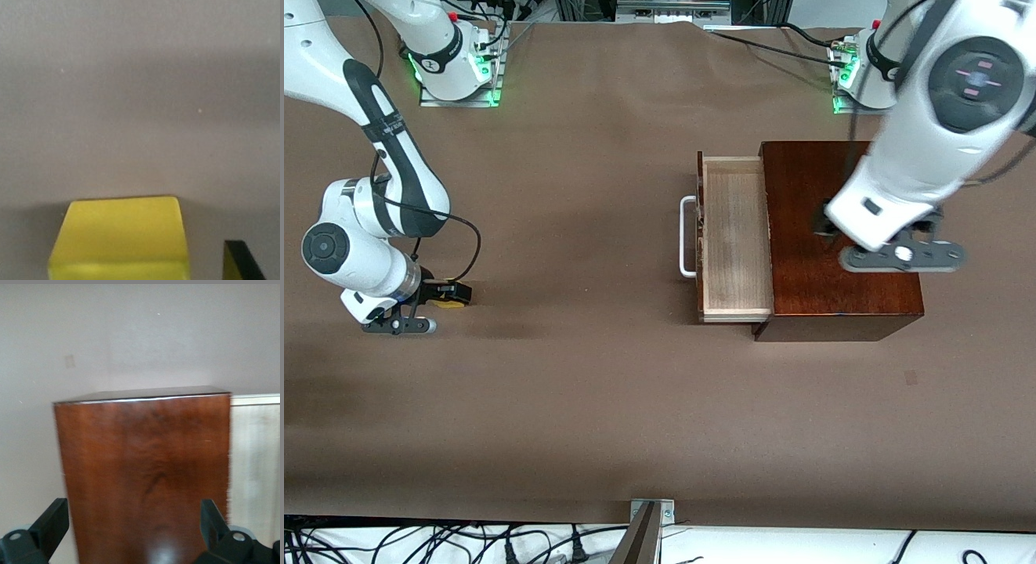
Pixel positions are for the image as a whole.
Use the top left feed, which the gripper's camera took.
Checking: how far is the block at column 121, row 269 from my camera right now? Answer: I'd estimate 14.6 centimeters.
Not the pixel distance, the real one: how far is the spot at column 128, row 73 from the block at column 121, row 269? Answer: About 7.8 centimeters, straight-line.
In the actual world, the spot at column 134, row 146 is how far from the spot at column 162, row 216? Answer: It comes to 3.3 centimeters.
